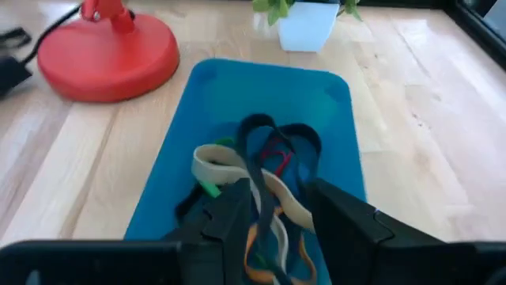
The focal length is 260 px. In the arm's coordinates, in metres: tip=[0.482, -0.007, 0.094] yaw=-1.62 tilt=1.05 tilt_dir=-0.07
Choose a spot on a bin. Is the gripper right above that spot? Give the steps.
Bin: pixel (281, 214)
Where the gripper would land: (267, 239)
Offset right in the image ≈ 0.012 m
Offset up in the image ≈ 0.023 m
Image right, in the arm's axes = (cos(yaw), sin(yaw)) = (cos(-1.62), sin(-1.62)) = (-0.049, -0.999)
Image up, in the arm's axes = (-sin(yaw), cos(yaw)) = (0.999, -0.049)
Move = offset right × image right + offset up × image up = 0.012 × (-0.049, -0.999) + 0.023 × (0.999, -0.049) = (0.022, -0.013) m
Target = tip + move = (0.482, -0.007) + (0.022, -0.013) = (0.504, -0.020) m
Length of the move = √(0.022² + (-0.013)²) = 0.026 m
Lined up (within 0.02 m)? 0.026 ≥ 0.02, so no
